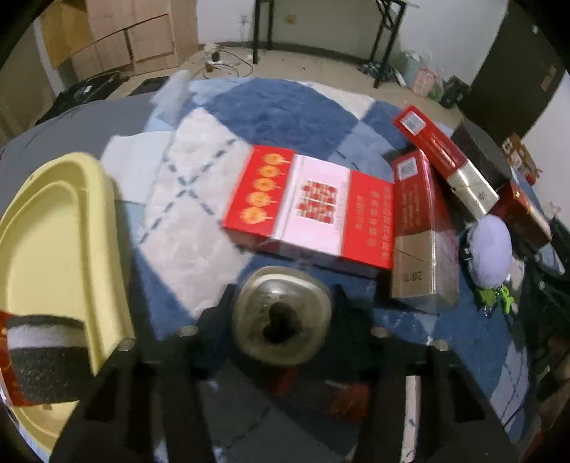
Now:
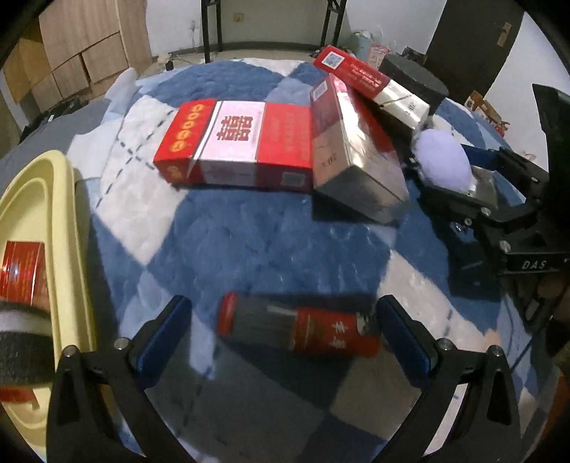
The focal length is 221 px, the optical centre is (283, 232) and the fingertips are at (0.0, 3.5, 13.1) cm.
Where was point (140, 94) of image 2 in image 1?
[194, 105]
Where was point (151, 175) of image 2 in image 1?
[209, 222]
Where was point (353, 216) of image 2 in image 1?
[409, 308]
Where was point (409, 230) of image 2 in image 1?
[446, 318]
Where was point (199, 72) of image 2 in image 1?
[262, 90]
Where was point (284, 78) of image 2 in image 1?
[358, 123]
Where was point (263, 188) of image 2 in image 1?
[333, 269]
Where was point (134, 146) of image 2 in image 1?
[188, 177]
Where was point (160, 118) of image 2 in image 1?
[219, 146]
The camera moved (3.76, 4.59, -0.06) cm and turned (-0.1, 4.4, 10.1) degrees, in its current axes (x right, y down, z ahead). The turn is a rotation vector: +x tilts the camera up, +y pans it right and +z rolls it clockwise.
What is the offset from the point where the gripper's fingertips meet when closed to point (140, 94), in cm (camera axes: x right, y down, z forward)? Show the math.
Match in image 1: (194, 105)
Lens distortion: too large to triangulate
Estimated depth ~ 16.9 cm
Right of the camera ~ -15.8 cm
Down from the camera ~ -15.3 cm
From the fingertips = (right, down, depth) - fingertips = (-15.8, -15.3, 16.9) - (0.0, 3.5, 13.1) = (-15.8, -18.8, 3.8) cm
Between the fingers? no
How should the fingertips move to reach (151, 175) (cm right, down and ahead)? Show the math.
Match in image 1: (209, 222)
Lens distortion: too large to triangulate
Estimated depth ~ 13.6 cm
Right of the camera ~ -9.7 cm
Down from the camera ~ -4.2 cm
From the fingertips = (right, down, depth) - fingertips = (-9.7, -4.2, 13.6) - (0.0, 3.5, 13.1) = (-9.7, -7.7, 0.5) cm
Between the fingers? no
